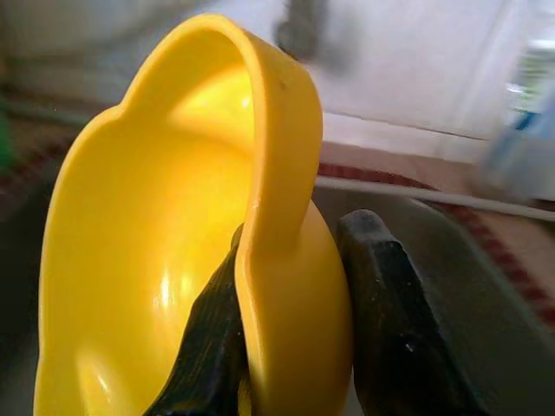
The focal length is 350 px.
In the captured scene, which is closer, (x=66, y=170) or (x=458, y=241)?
(x=66, y=170)

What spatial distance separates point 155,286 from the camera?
0.161 metres

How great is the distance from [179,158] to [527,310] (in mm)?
276

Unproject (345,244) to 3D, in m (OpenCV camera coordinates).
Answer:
(0.015, 0.009, 0.078)

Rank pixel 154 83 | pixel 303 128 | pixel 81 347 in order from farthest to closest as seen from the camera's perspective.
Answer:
1. pixel 81 347
2. pixel 154 83
3. pixel 303 128

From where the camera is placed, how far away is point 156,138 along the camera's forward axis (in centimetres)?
11.8

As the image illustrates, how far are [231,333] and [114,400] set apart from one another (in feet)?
0.404

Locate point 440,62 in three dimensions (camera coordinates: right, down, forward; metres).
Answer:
(0.180, -0.158, 0.389)

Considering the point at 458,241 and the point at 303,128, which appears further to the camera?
the point at 458,241

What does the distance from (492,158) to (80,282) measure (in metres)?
0.376

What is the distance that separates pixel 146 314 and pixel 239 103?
11.8 centimetres

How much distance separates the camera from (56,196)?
12.9cm

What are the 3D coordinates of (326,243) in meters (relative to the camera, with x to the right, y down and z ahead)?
(0.009, 0.008, 0.068)

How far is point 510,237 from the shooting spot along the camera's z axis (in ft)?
1.066

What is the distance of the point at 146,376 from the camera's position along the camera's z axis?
15.3cm

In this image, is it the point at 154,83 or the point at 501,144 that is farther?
the point at 501,144

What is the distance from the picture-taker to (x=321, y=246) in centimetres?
6.6

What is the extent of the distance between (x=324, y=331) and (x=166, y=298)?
0.388ft

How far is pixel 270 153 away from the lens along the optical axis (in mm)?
54

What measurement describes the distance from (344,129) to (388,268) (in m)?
0.377

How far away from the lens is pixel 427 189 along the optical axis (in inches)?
14.74

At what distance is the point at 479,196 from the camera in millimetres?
372

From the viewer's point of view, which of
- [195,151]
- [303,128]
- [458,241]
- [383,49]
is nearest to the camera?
[303,128]
